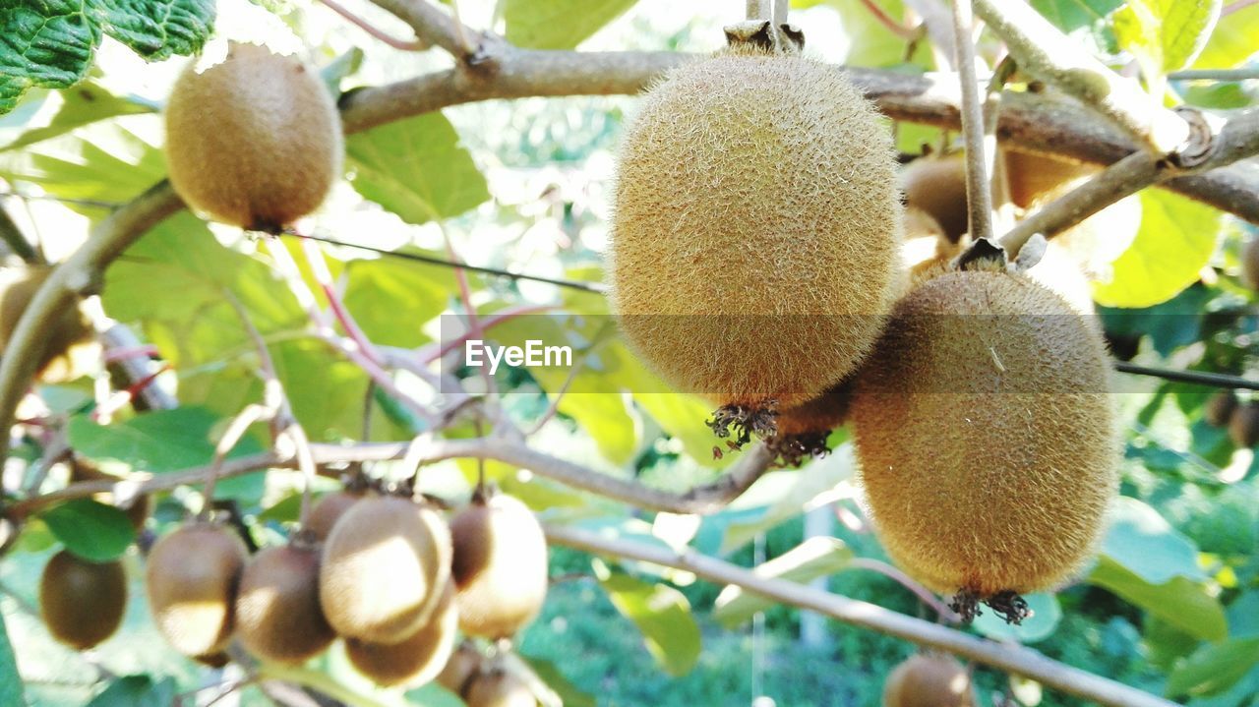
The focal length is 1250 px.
1. Estimate the distance between the camera and the fuzzy brown kiwi near <753, 233>. I need it in m.
0.205 meters
2. Which one is closer up, the surface at <1069, 136> or the surface at <954, 338>?
the surface at <954, 338>
3. Guess how far the surface at <759, 168> is from the lens. I need it in m.
0.208 meters
4. what depth is the surface at <1062, 489> at
I need it in m.
0.221 meters
